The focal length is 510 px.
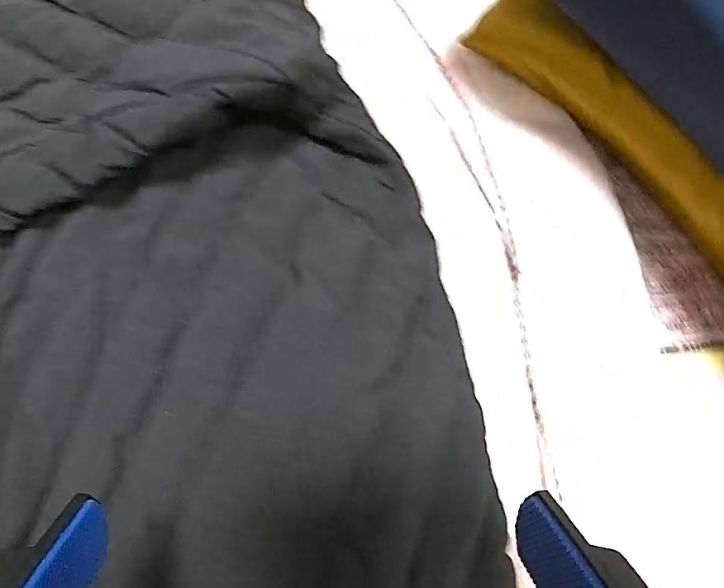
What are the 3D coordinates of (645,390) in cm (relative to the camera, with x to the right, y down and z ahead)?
(12.8, 3.9, 19.9)

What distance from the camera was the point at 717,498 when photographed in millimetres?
186

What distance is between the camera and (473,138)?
0.225m

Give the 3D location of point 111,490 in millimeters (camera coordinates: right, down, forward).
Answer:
(-100, 78, 176)

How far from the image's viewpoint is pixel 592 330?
20.4 cm

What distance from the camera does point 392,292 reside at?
20.9 centimetres

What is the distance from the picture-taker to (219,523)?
174mm

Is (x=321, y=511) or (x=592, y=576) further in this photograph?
(x=321, y=511)

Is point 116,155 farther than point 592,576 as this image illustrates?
Yes

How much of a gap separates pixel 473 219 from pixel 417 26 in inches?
4.43

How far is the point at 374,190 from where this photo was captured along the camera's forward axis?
8.64 inches

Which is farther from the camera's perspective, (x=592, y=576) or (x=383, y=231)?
(x=383, y=231)

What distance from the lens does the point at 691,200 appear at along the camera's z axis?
0.636 ft

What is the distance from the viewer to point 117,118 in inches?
7.98

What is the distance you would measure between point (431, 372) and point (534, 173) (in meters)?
0.103

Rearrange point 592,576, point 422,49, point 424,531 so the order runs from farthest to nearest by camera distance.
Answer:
point 422,49 > point 424,531 > point 592,576

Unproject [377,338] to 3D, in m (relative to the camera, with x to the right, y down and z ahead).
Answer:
(0.006, 0.018, 0.204)

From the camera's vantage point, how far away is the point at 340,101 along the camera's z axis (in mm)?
225

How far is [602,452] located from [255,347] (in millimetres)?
153

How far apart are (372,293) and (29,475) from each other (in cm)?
16.9

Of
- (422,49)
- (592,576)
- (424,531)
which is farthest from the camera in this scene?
(422,49)

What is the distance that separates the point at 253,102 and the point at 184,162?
0.137ft

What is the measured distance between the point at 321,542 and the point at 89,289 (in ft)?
0.474
